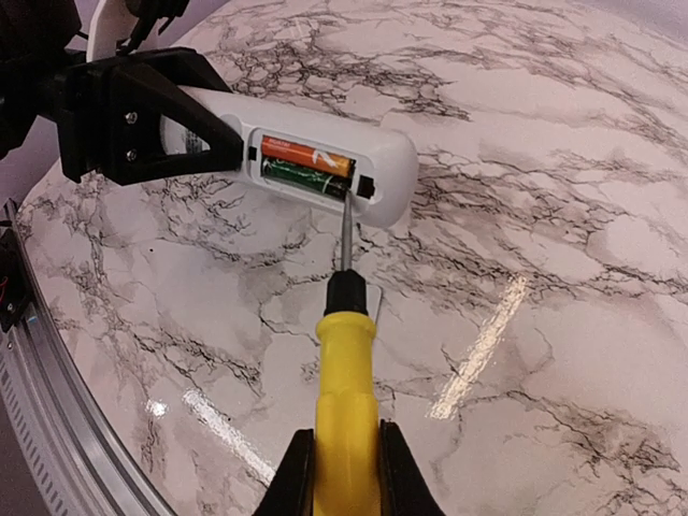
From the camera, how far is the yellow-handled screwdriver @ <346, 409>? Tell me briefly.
Roughly 0.089 m.
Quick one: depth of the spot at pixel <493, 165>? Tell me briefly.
About 0.263 m.
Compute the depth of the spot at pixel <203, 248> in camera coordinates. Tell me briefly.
0.296 m.
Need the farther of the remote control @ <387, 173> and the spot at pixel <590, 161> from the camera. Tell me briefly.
Probably the spot at pixel <590, 161>.
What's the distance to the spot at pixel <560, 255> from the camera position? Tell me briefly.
Estimated at 0.217 m.
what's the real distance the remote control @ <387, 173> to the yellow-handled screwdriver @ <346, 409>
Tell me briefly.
Straight line: 0.095 m.
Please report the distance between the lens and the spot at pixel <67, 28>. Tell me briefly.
Close to 0.161 m.
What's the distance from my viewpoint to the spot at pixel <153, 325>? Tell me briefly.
Somewhere near 0.274 m.
